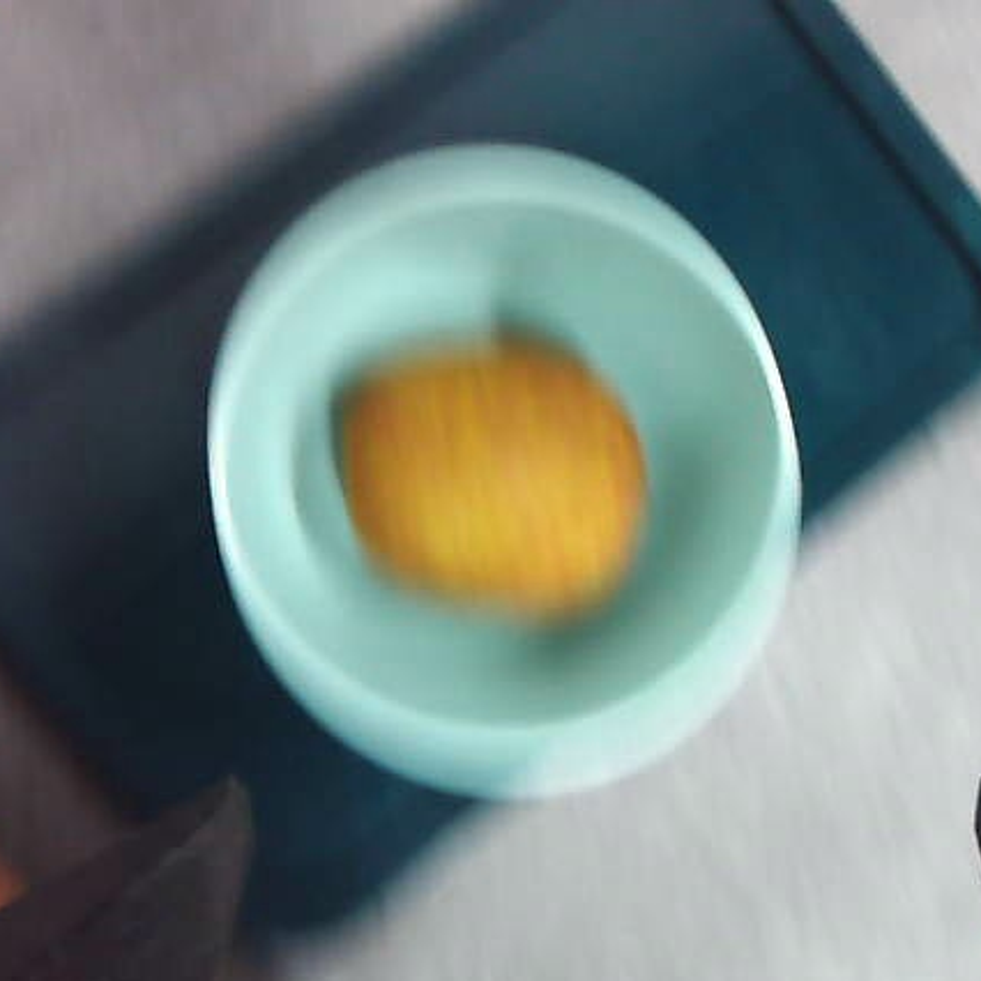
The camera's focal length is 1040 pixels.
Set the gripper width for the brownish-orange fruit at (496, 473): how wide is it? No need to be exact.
It's about 7 cm across.
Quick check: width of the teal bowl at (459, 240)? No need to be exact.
That'd be about 13 cm.
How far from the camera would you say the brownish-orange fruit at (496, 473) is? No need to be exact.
Close to 23 cm.
